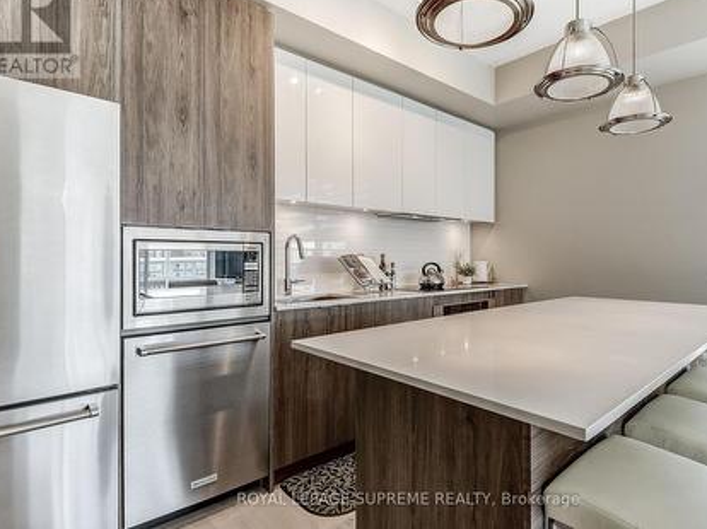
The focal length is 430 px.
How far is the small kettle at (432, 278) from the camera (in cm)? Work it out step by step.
Edges: (431, 261), (431, 290)
True size: about 23.9 cm
Apparent size = 290 - 261 = 29 px
Depth = focal length * true size / apparent size = 430 * 23.9 / 29 = 354.4 cm
